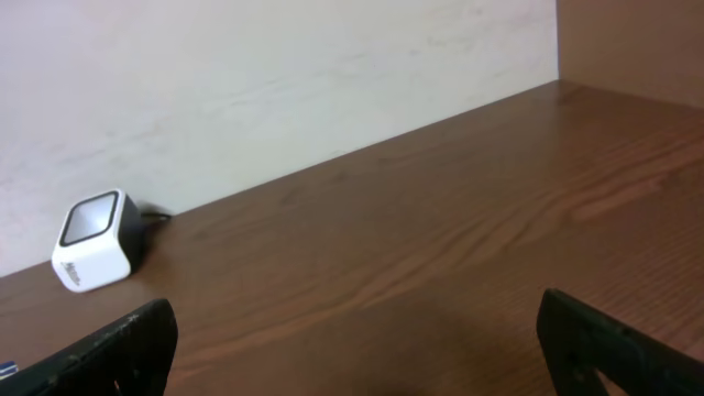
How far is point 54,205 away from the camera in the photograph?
0.545m

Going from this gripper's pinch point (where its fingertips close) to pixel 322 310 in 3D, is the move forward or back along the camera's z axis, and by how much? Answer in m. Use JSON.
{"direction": "forward", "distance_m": 0.236}

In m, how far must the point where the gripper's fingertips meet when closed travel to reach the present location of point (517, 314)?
0.226

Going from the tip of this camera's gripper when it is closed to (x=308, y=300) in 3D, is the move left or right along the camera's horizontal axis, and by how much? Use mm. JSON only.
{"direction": "left", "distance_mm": 39}

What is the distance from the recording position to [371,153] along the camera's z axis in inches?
23.38

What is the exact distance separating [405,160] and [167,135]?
36.0 cm

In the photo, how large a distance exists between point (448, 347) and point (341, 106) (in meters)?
0.407

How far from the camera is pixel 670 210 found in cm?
31.5

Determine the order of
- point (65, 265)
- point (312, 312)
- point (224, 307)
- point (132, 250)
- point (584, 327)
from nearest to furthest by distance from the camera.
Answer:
point (584, 327) < point (312, 312) < point (224, 307) < point (65, 265) < point (132, 250)

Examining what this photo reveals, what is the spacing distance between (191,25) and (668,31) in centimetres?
61.2

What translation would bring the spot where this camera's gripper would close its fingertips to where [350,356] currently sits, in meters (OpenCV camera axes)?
(0.001, 0.092, 0.186)

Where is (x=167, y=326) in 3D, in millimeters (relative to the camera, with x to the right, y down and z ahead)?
(-47, 33, 91)

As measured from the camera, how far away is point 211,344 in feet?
1.094

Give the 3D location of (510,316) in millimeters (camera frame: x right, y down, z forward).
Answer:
(124, 92, 271)

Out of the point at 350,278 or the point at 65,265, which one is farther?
the point at 65,265

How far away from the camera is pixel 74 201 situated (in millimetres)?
549

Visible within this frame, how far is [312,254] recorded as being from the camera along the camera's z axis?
40.8 cm

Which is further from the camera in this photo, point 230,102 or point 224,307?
point 230,102

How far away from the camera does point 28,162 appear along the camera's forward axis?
51.1 cm

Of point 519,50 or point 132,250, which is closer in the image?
point 132,250

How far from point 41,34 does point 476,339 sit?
606 mm

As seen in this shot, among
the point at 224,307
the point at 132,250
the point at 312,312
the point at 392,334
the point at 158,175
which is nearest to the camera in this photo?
the point at 392,334

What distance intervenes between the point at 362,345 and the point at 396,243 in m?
0.126

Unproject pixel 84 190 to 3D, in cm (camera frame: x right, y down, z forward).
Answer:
(-40.7, -0.9, 54.4)

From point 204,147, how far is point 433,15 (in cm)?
40.6

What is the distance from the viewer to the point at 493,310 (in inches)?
11.04

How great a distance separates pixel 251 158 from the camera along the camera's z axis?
22.68 inches
